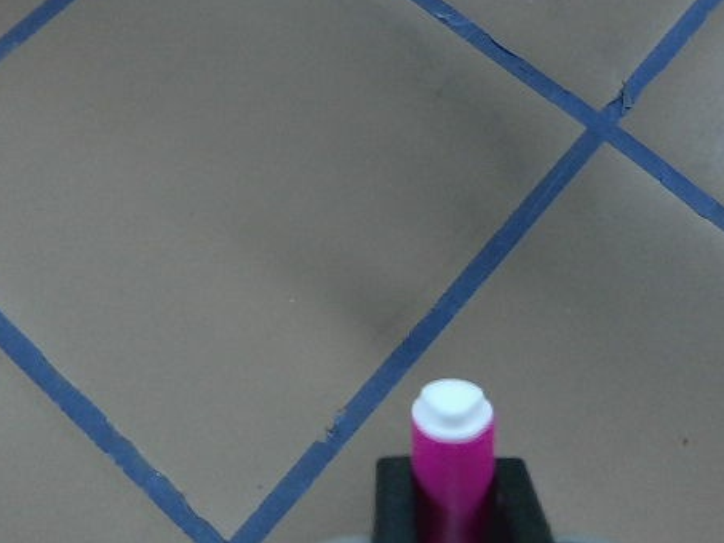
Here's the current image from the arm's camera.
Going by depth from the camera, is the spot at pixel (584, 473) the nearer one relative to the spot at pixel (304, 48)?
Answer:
yes
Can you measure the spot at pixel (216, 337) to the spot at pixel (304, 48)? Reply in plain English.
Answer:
About 143 millimetres apart.
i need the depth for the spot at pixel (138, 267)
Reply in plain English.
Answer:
Somewhere near 325 millimetres.
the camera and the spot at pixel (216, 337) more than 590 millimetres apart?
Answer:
no
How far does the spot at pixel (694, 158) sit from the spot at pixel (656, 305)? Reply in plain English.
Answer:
approx 74 millimetres
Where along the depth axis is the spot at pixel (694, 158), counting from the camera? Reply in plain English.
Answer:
About 336 millimetres from the camera.
